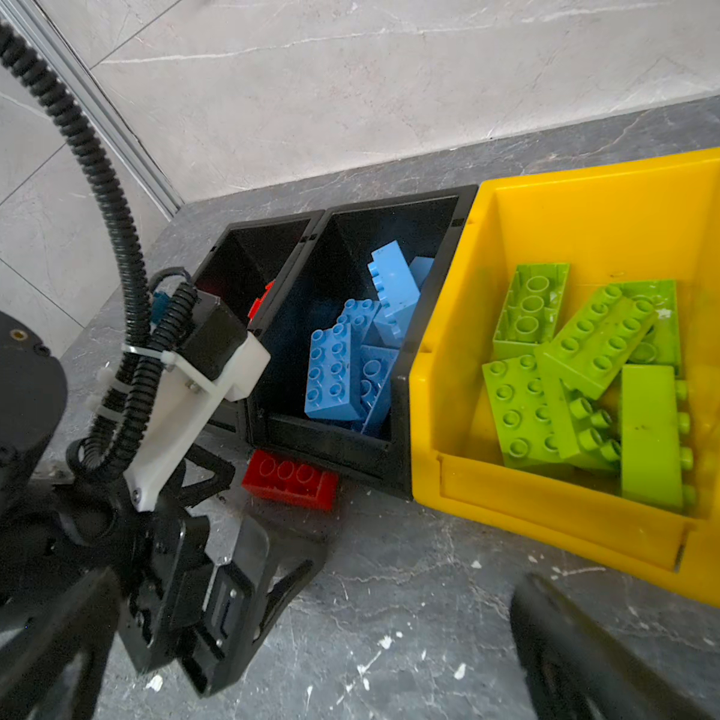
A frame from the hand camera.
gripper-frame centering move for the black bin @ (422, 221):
Right: 7.6 cm / up: 4.2 cm
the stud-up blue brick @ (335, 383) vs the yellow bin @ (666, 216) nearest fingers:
The stud-up blue brick
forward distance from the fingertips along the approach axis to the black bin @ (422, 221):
22.4 cm
